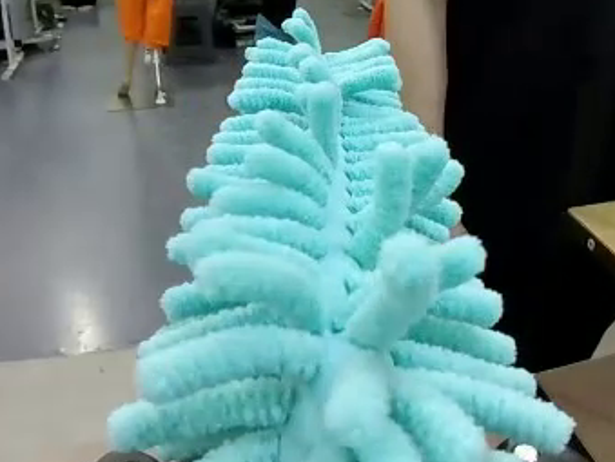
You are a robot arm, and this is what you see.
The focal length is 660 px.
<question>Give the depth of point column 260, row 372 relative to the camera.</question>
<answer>About 0.08 m</answer>
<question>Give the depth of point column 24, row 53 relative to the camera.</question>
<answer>About 4.22 m</answer>
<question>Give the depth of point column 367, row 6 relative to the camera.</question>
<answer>About 4.83 m</answer>
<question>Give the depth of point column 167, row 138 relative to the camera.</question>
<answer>About 3.03 m</answer>
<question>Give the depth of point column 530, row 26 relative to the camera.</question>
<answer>About 0.59 m</answer>
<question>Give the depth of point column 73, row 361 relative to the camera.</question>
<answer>About 1.76 m</answer>
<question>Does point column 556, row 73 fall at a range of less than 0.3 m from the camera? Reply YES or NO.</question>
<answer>NO</answer>
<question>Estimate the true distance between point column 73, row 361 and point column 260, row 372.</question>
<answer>About 1.84 m</answer>
